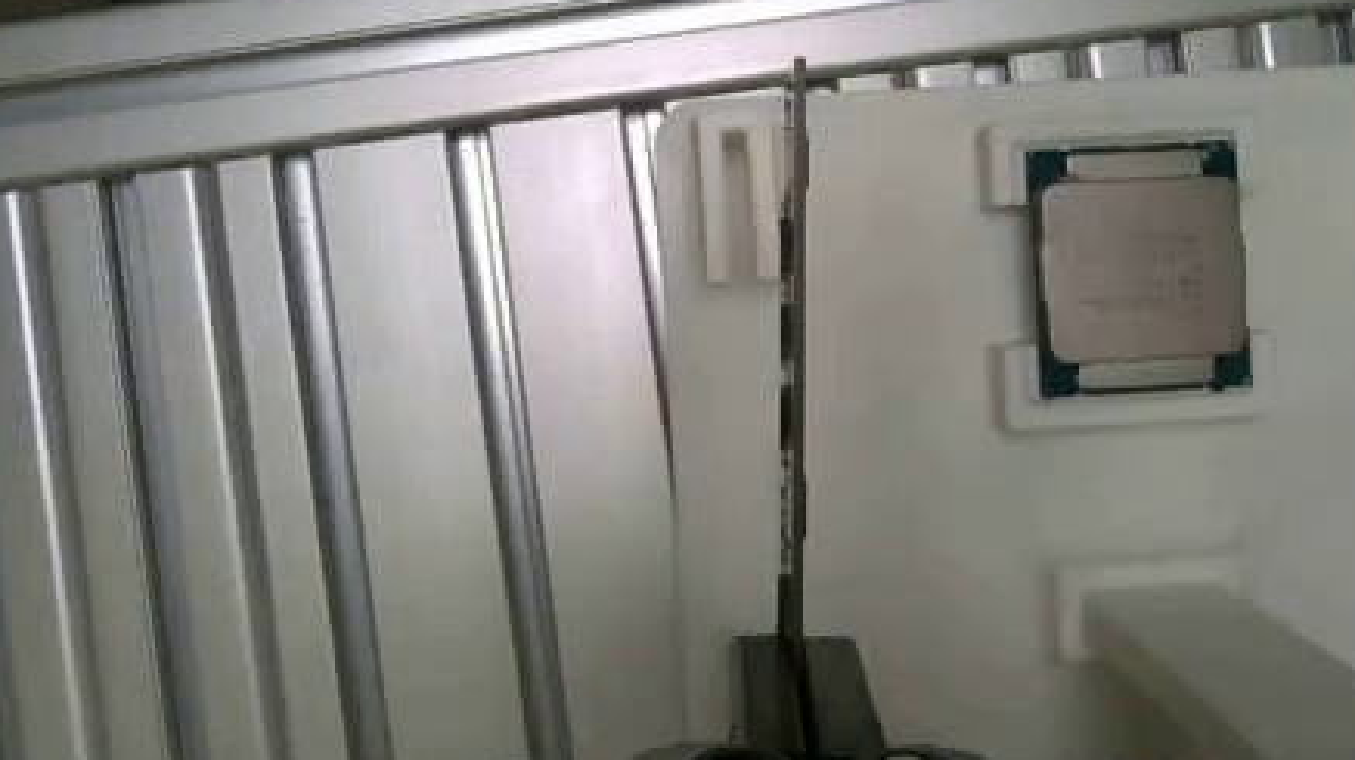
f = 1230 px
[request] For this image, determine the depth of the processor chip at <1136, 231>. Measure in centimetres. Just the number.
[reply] 25.4
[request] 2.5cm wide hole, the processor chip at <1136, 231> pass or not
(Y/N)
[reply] N
